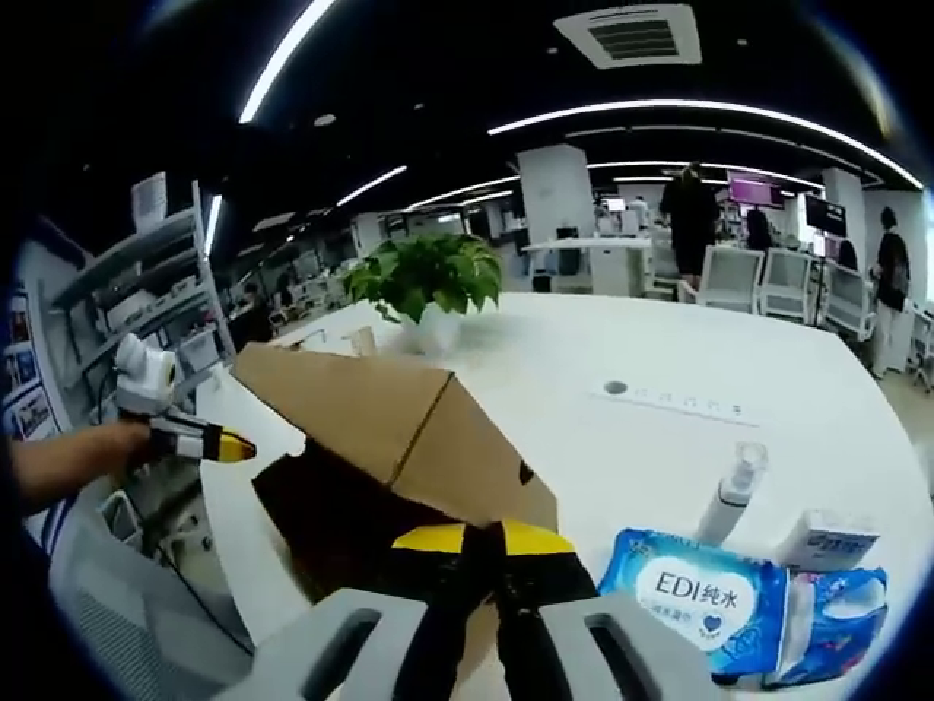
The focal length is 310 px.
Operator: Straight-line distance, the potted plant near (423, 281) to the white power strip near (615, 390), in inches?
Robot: 17.2 in
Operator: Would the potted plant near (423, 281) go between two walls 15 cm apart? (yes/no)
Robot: no
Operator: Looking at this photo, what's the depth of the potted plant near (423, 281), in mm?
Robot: 631 mm
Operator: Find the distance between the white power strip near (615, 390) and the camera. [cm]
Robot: 47.2 cm
